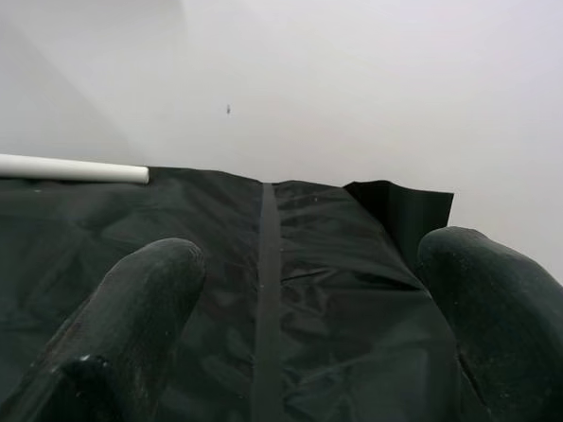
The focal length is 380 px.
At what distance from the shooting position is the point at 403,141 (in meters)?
0.601

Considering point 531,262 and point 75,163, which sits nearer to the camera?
point 531,262

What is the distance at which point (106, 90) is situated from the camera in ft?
1.878

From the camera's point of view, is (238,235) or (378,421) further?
(238,235)

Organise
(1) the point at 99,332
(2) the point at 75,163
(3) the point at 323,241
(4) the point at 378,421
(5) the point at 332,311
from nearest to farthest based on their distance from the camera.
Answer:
(1) the point at 99,332, (4) the point at 378,421, (5) the point at 332,311, (3) the point at 323,241, (2) the point at 75,163

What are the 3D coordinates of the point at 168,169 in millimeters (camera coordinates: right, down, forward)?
(-178, -65, 602)

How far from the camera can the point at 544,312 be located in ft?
0.207

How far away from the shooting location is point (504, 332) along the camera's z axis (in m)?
0.069

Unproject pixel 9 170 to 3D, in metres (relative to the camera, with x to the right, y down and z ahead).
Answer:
(-0.359, -0.053, 0.500)

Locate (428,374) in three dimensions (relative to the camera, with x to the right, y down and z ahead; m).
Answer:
(0.083, 0.092, 0.214)

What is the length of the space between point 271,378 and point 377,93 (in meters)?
0.483

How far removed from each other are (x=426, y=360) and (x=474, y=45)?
1.664 feet

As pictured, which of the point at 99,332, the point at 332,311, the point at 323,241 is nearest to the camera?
the point at 99,332

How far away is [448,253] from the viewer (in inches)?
3.50

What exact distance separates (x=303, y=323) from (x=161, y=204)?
26.7 cm

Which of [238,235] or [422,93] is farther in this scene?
[422,93]

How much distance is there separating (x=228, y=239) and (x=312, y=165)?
0.901ft

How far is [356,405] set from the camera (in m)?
0.192

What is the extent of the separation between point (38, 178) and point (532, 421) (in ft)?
1.926

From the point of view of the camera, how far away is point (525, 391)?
0.210ft

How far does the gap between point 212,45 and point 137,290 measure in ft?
1.822

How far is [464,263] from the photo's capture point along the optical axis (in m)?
0.083

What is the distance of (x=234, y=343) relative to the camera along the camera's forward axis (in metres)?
0.233
